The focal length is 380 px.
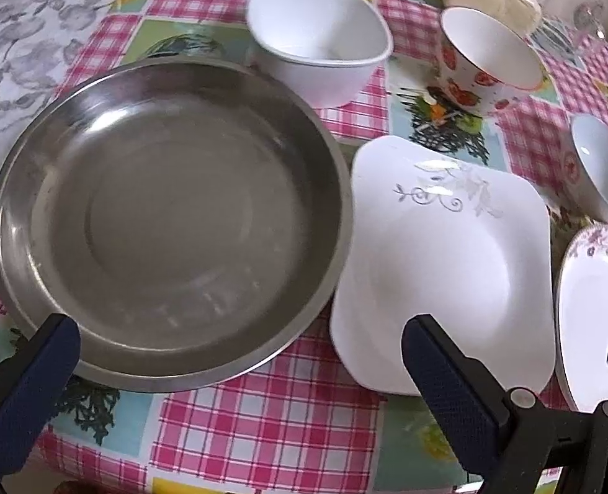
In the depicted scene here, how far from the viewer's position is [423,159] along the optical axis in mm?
261

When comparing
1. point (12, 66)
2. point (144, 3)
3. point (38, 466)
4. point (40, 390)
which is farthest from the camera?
point (144, 3)

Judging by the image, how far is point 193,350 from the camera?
20.5 cm

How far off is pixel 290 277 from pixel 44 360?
167 millimetres

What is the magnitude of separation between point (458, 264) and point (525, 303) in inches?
2.44

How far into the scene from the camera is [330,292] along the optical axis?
0.204 m

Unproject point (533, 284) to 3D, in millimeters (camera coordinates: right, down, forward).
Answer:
(171, 31, 246)

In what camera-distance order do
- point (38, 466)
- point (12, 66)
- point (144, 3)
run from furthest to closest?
point (144, 3) > point (12, 66) > point (38, 466)

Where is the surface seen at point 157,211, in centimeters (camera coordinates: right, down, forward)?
(-9.7, -2.3, 23.9)

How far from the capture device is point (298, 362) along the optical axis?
0.219 metres

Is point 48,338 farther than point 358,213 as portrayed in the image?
No

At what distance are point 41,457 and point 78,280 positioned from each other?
4.72 inches

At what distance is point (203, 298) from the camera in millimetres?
223

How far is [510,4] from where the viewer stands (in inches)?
14.04

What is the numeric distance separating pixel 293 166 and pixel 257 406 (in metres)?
0.158

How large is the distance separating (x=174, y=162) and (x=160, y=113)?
0.047m

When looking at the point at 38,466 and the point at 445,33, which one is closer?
the point at 38,466

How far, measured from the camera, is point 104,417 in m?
0.177

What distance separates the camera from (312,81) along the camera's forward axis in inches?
9.95

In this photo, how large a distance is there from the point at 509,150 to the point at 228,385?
31.0 centimetres

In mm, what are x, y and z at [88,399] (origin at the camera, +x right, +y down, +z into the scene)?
(-117, 91, 179)

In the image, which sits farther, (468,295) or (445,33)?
(445,33)

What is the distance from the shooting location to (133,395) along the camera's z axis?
187 millimetres
